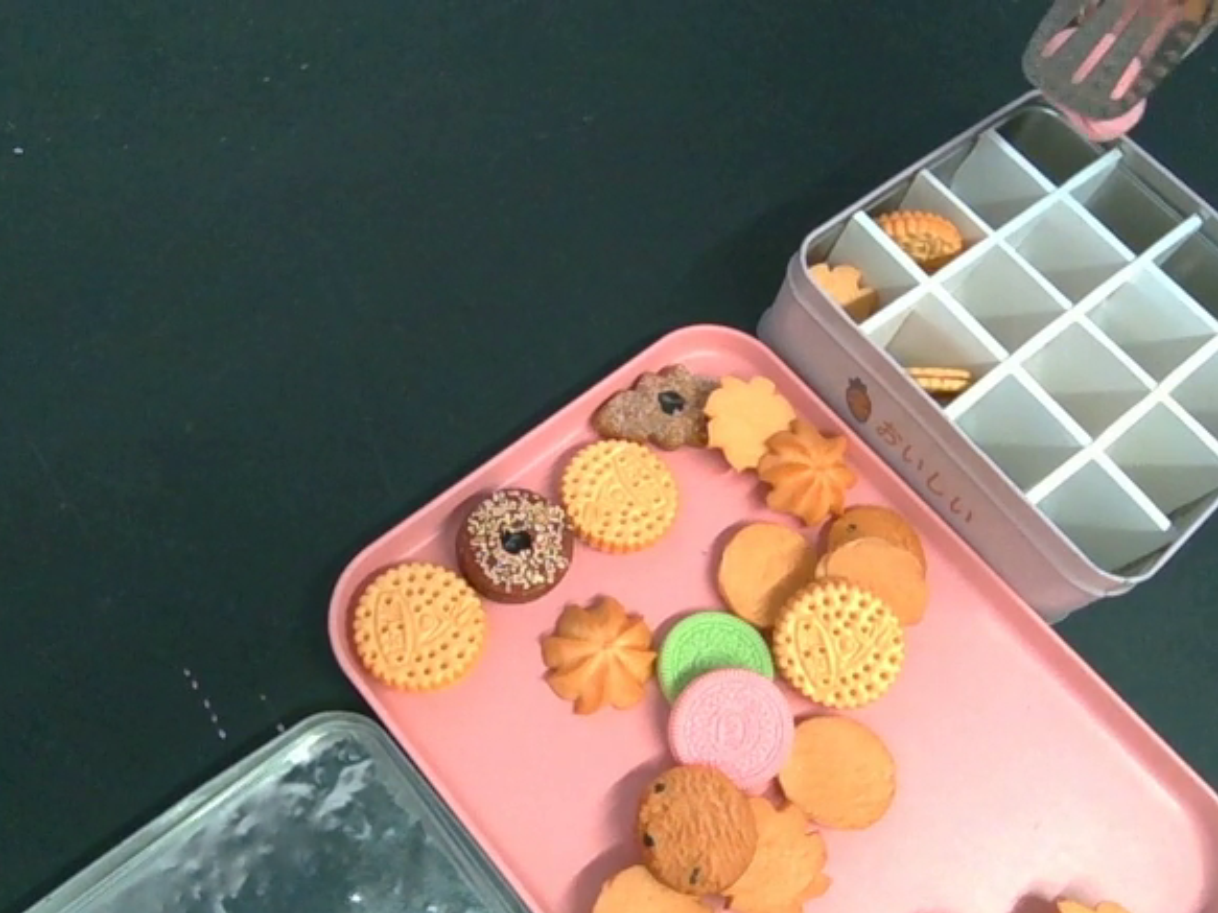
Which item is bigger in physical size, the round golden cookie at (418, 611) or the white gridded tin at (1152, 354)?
the white gridded tin
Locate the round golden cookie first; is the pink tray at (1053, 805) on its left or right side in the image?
right
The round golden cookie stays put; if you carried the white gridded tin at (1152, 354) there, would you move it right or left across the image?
left
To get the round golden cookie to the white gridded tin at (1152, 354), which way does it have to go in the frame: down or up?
up
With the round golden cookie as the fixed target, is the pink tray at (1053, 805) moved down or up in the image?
up
